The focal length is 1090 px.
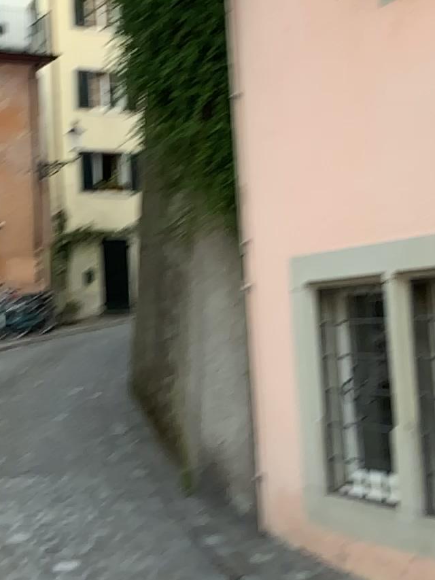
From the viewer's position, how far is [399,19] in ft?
14.1

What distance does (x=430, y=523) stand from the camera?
4301 millimetres

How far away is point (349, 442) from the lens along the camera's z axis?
16.4ft

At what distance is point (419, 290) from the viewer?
4331mm
